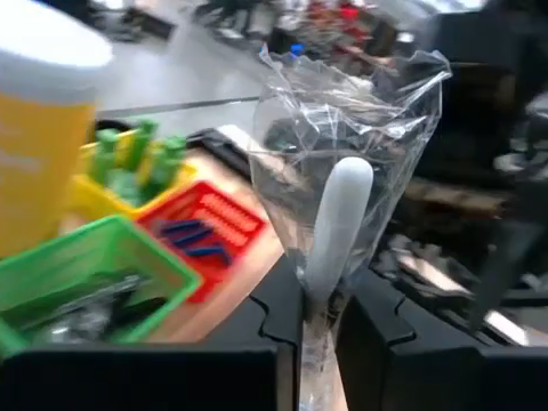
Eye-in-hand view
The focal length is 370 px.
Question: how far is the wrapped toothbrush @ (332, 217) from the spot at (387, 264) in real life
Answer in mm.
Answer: I'd say 604 mm.

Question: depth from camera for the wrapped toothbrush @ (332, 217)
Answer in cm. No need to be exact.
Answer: 8 cm from the camera.

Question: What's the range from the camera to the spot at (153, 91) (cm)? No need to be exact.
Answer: The spot at (153, 91) sits about 315 cm away.

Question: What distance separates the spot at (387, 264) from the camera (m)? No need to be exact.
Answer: The spot at (387, 264) sits about 0.64 m away.

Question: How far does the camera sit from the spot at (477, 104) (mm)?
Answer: Roughly 187 mm.

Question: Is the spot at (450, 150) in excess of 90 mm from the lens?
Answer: Yes

